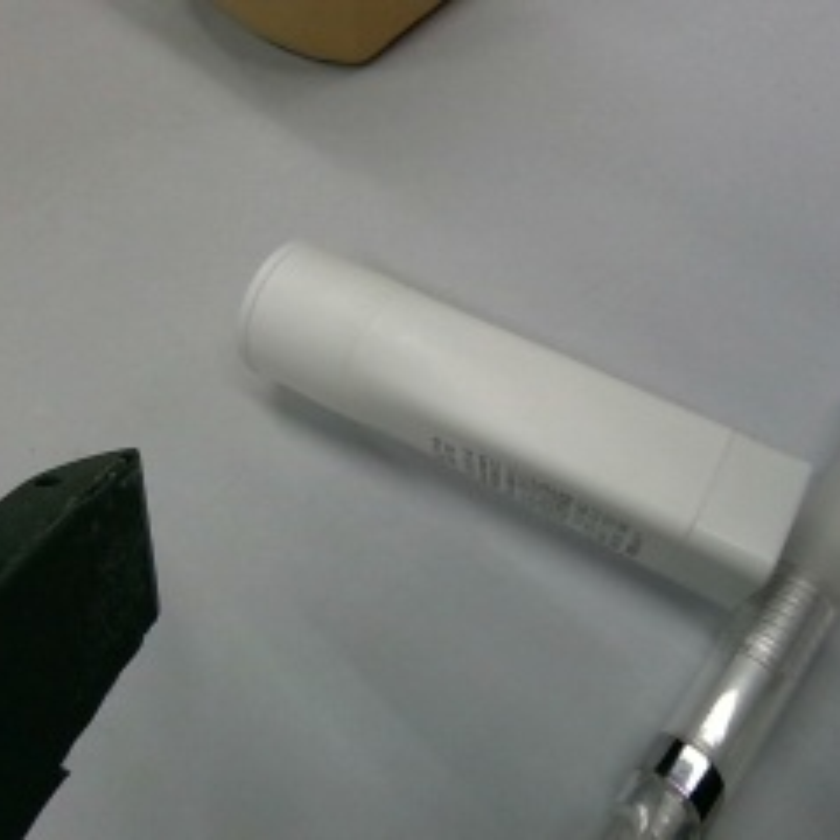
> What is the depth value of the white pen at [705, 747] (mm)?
97
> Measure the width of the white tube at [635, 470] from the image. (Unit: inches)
0.9
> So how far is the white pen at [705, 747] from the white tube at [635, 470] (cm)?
3.6
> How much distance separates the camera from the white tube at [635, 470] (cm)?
10.4
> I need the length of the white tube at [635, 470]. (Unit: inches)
3.3
